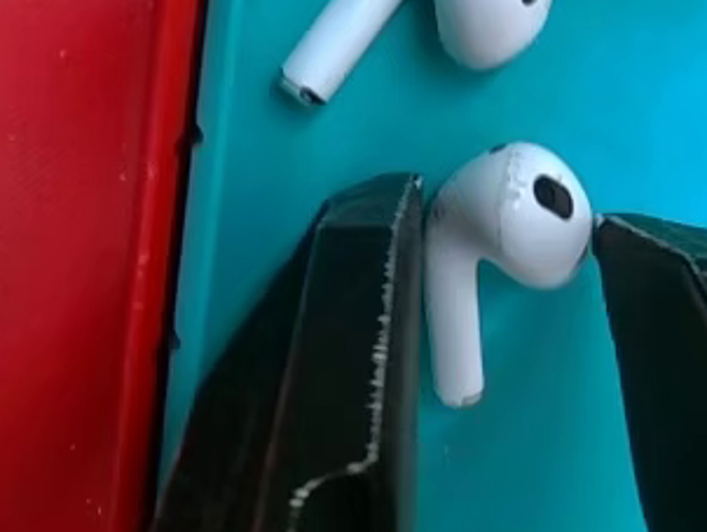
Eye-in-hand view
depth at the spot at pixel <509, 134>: 0.108 m
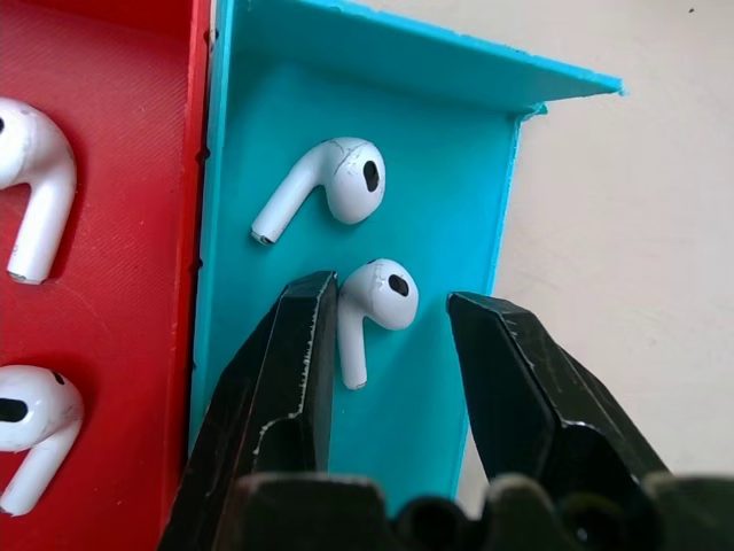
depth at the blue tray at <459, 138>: 0.110 m
